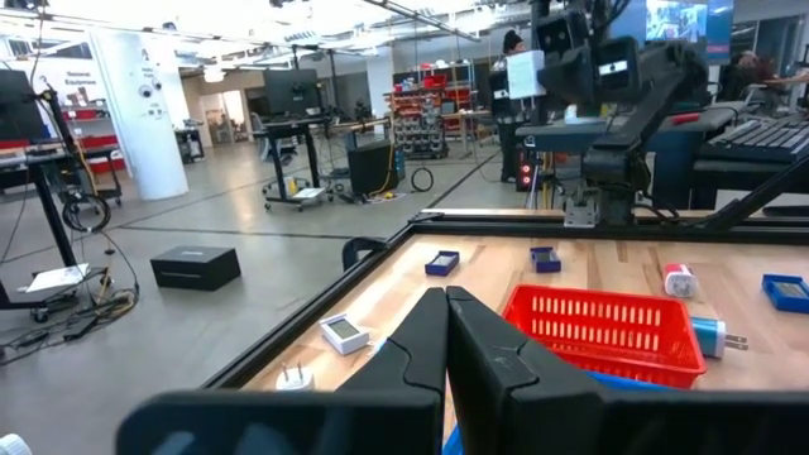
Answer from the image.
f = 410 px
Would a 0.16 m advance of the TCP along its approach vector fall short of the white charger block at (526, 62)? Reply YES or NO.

YES.

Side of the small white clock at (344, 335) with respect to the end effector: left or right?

Left.

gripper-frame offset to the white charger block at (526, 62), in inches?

5 in right, then 3 in up, then 15 in forward.

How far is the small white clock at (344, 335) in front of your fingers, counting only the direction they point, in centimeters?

29 cm.

